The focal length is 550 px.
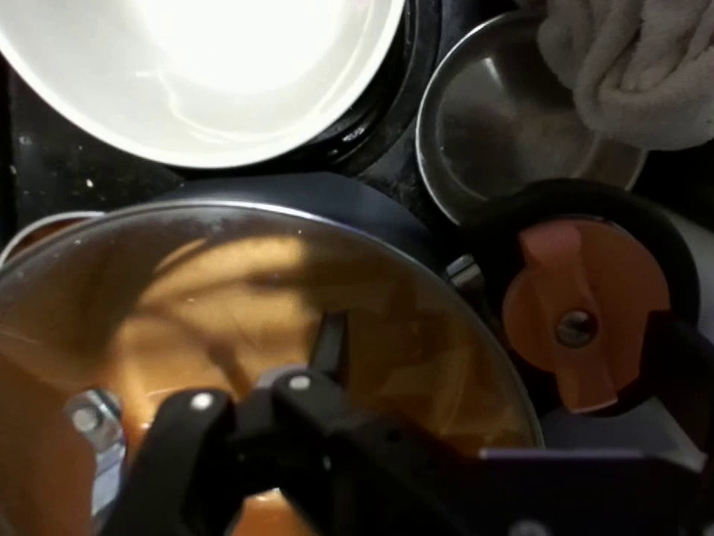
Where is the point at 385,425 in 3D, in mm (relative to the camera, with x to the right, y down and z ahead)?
(5, 27, 94)

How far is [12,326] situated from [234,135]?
0.353 ft

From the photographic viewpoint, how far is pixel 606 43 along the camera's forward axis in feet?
0.63

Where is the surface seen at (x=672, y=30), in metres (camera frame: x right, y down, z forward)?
(0.107, -0.081, 0.180)

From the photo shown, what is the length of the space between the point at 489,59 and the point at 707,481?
236mm

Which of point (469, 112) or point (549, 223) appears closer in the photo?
point (549, 223)

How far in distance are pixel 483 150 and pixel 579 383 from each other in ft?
0.51

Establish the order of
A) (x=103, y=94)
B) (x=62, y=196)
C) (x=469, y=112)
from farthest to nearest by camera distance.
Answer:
(x=62, y=196) → (x=469, y=112) → (x=103, y=94)

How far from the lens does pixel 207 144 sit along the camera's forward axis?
0.22 meters

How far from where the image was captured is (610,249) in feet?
0.52

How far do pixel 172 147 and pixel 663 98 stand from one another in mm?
182

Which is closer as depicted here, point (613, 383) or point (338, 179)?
point (613, 383)

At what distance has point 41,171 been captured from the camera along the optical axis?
1.015 ft

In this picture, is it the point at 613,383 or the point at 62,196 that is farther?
the point at 62,196

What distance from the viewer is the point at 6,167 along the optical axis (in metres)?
0.31

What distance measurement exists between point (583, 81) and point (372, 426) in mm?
166

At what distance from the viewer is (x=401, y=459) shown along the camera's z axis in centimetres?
8.6

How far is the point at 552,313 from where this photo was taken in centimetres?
16.5

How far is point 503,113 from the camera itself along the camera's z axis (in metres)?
0.28

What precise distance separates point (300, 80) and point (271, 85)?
0.049 ft

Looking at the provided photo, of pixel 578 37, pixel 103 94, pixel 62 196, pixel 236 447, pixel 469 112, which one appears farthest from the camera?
pixel 62 196

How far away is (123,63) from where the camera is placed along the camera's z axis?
24.0cm

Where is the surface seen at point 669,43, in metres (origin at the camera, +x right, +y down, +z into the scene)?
(0.108, -0.077, 0.182)
